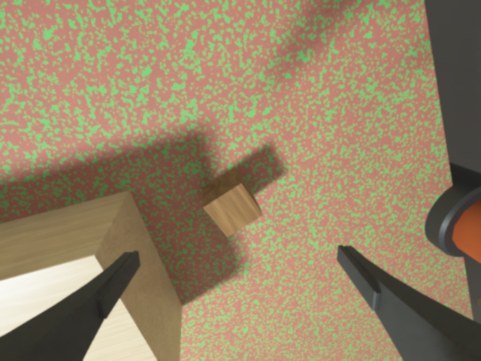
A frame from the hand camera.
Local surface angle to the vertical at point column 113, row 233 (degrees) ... 0°
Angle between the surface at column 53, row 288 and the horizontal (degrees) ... 0°
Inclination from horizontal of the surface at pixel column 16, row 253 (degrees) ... 90°
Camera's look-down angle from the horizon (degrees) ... 64°
